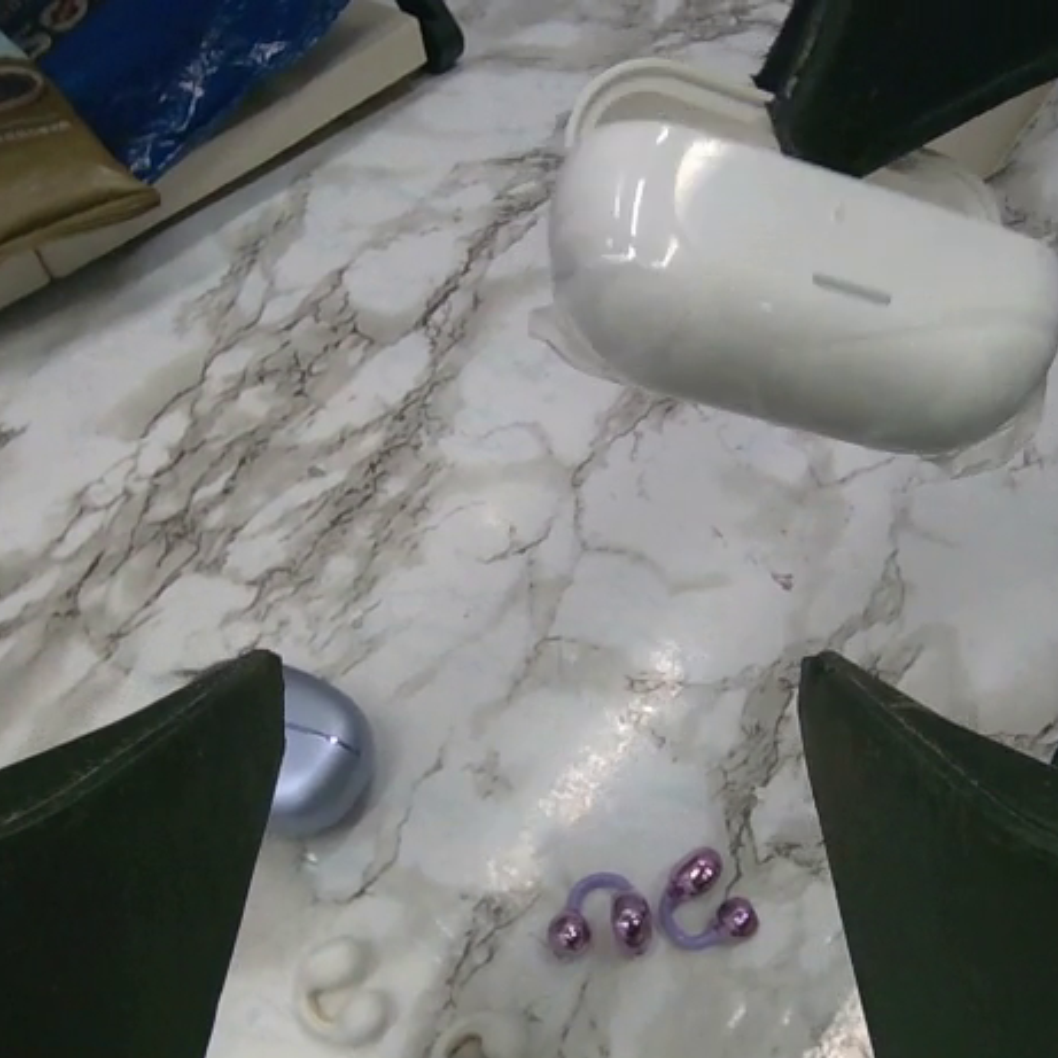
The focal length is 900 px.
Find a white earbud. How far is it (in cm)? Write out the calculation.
Pixel: (485, 1045)
Edges: (430, 1056), (524, 1056)
Size in pixels = 524 - 430 = 94 px
Real size ≈ 2.5 cm
Distance = focal length * real size / size in pixels = 900 * 2.5 / 94 = 23.9 cm
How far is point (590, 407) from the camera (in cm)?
37.6
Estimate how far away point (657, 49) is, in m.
0.538
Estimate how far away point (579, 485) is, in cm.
35.3
